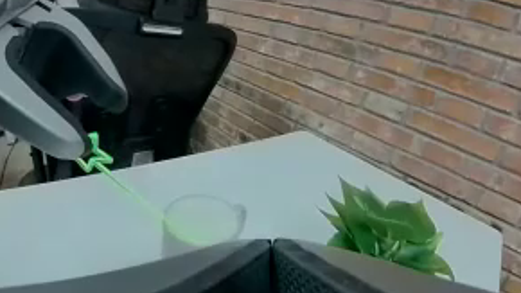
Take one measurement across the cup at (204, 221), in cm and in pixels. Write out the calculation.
Physical span ≈ 9.0 cm
Edge pixels: (162, 221), (245, 221)
Apparent span = 245 - 162 = 83 px
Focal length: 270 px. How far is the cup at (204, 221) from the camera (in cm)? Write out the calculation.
Distance from the camera = focal length * physical span / apparent span = 270 * 9.0 / 83 = 29.3 cm
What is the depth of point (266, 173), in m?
0.567
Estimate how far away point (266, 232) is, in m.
0.402
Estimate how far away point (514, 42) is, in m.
0.469
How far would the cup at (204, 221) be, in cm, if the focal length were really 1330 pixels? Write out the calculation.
Distance from the camera = focal length * physical span / apparent span = 1330 * 9.0 / 83 = 144.2 cm
